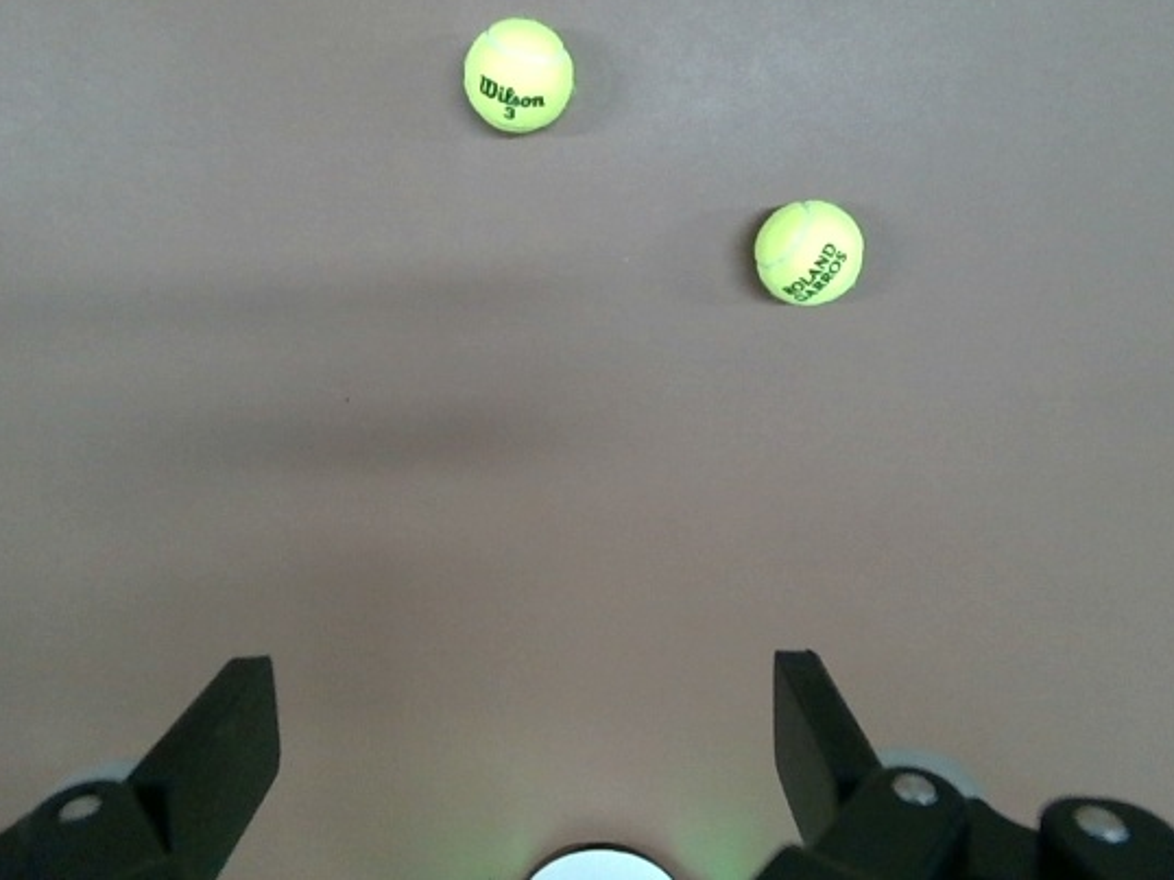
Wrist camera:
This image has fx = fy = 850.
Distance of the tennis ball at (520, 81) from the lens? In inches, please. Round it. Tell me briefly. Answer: The range from the camera to the tennis ball at (520, 81) is 20 inches.
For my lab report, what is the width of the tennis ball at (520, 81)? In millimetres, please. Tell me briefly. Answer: To fit around the tennis ball at (520, 81), the fingers should spread 65 millimetres.
